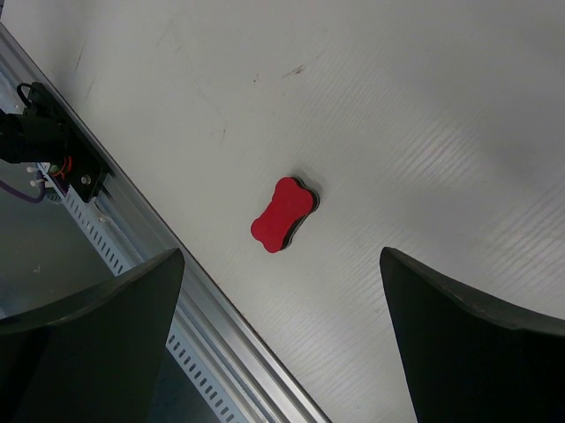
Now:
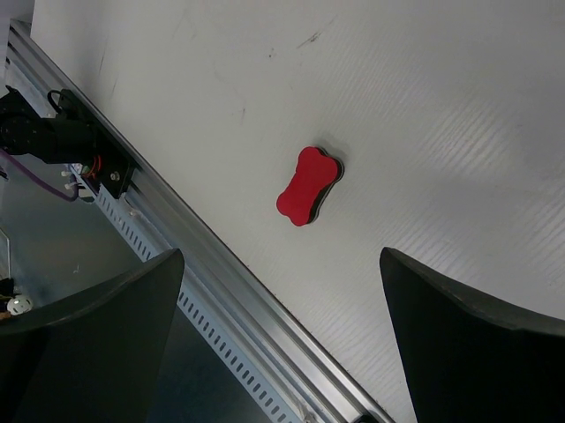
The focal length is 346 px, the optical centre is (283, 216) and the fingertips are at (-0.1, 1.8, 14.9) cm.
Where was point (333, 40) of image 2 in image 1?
[318, 75]
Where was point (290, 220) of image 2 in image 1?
[263, 246]
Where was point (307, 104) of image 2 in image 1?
[288, 134]
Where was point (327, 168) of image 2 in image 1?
[302, 200]
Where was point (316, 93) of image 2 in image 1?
[297, 125]
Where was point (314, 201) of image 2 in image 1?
[288, 230]
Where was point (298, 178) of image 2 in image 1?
[274, 206]
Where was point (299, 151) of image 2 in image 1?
[277, 180]
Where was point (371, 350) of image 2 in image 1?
[333, 375]
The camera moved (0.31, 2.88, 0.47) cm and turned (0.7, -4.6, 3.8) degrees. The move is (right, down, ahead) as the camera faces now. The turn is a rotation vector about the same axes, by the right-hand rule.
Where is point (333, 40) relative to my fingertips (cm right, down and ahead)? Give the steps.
In image 1: (318, 75)
Lens distortion: small
Corrected for the turn = (318, 75) rotated by (-0.7, 4.6, -3.8) degrees = (337, 76)
Parallax in y = 76 - 40 = 36 px
Pixels from centre = 76 - 216 = -140 px
Depth = (focal length × move down - pixels from centre × move ahead) / parallax = (346 × 2.88 - (-140) × 0.47) / 36 = (996.48 - (-65.8)) / 36 = 1062.28 / 36 = 29.5 cm
Right of the camera ≈ 4.3 cm
Down from the camera ≈ -15.2 cm
Offset = (right, down, depth) - fingertips = (4.3, -15.2, 29.5) - (-0.1, 1.8, 14.9) = (4.4, -17.0, 14.6) cm
Between the fingers? no
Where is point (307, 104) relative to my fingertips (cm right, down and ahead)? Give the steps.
In image 1: (288, 134)
Lens distortion: small
Corrected for the turn = (288, 134) rotated by (-0.7, 4.6, -3.8) degrees = (310, 137)
Parallax in y = 137 - 104 = 33 px
Pixels from centre = 137 - 216 = -79 px
Depth = (focal length × move down - pixels from centre × move ahead) / parallax = (346 × 2.88 - (-79) × 0.47) / 33 = (996.48 - (-37.13)) / 33 = 1033.61 / 33 = 31.3 cm
Right of the camera = (x - centre x) × depth / focal length = (307 - 283) × 31.3 / 346 = 2.2 cm
Down from the camera = (y - centre y) × depth / focal length = (104 - 216) × 31.3 / 346 = -10.1 cm
Offset = (right, down, depth) - fingertips = (2.2, -10.1, 31.3) - (-0.1, 1.8, 14.9) = (2.3, -11.9, 16.4) cm
Between the fingers? no
